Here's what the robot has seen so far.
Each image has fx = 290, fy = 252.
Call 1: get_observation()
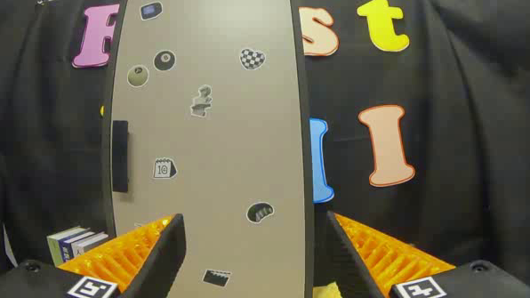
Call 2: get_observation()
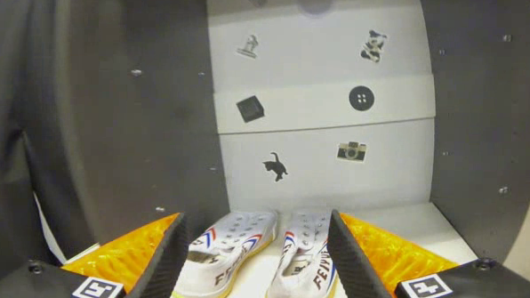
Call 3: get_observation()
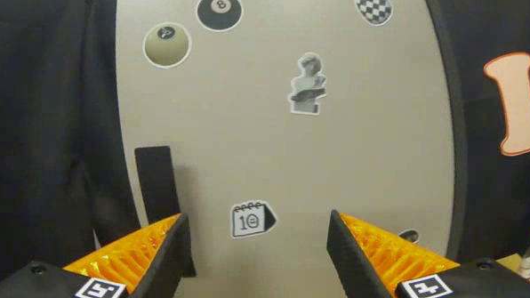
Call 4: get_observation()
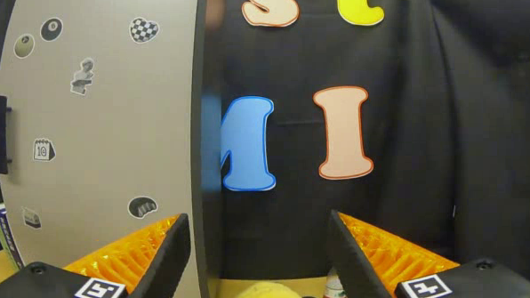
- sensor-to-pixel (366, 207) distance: 79 cm
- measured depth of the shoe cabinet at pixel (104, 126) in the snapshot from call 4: 36 cm
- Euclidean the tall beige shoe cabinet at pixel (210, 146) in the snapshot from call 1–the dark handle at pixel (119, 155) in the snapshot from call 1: 17 cm
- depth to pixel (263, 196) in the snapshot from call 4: 77 cm
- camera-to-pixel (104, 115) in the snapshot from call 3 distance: 84 cm
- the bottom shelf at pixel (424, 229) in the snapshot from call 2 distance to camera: 34 cm
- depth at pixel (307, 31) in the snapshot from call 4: 73 cm
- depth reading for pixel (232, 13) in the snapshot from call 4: 72 cm
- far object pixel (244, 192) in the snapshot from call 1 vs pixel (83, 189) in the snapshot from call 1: pixel (83, 189) in the snapshot from call 1
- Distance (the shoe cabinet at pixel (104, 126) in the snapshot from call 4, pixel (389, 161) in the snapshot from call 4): 70 cm
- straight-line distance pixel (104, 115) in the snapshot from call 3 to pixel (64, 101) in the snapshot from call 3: 17 cm
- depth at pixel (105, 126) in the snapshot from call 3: 84 cm
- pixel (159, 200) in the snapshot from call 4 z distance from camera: 37 cm
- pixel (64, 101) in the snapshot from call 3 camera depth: 80 cm
